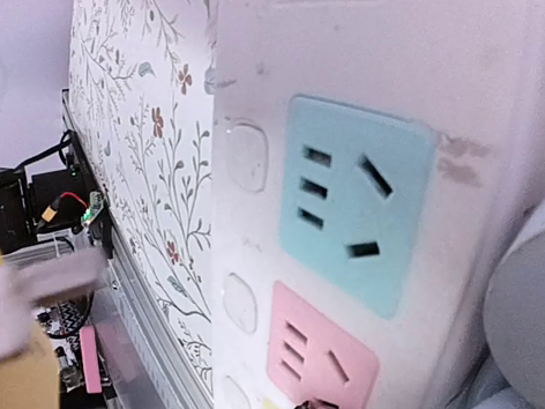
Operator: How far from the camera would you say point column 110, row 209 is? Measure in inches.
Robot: 14.0 in
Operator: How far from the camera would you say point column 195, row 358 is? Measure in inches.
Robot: 9.3 in
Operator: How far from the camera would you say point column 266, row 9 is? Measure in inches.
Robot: 3.0 in
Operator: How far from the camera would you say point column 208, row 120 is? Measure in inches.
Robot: 6.6 in
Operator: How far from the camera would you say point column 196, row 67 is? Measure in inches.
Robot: 6.7 in
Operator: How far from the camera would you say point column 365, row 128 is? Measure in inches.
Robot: 2.4 in
